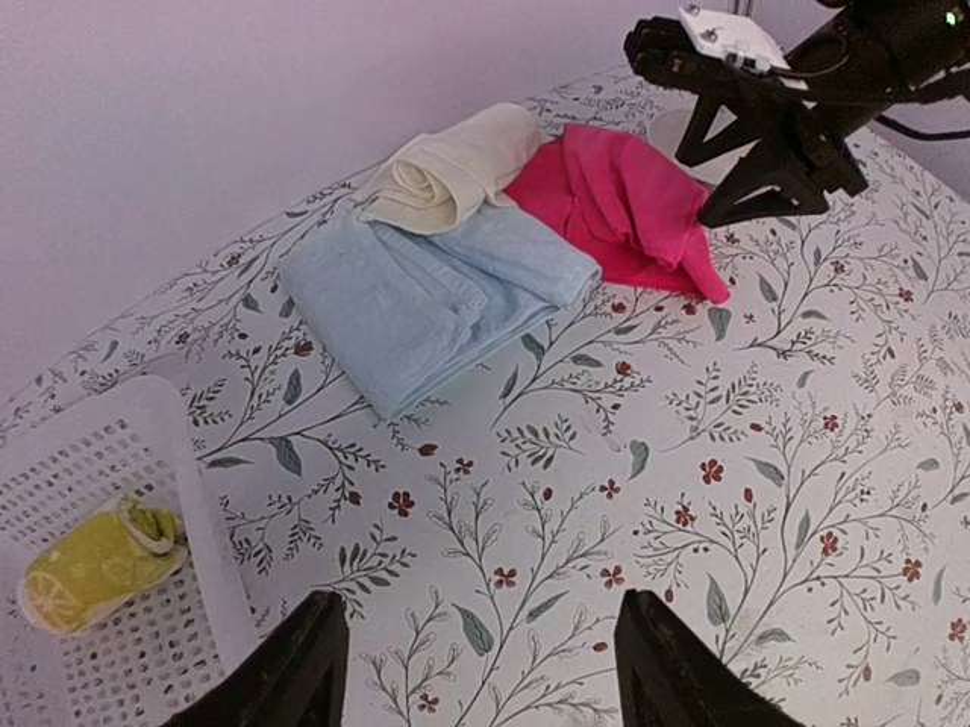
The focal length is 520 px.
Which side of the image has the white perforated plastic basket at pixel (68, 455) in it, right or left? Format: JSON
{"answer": "left"}
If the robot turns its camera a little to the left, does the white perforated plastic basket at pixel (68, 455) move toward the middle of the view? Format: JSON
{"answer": "yes"}
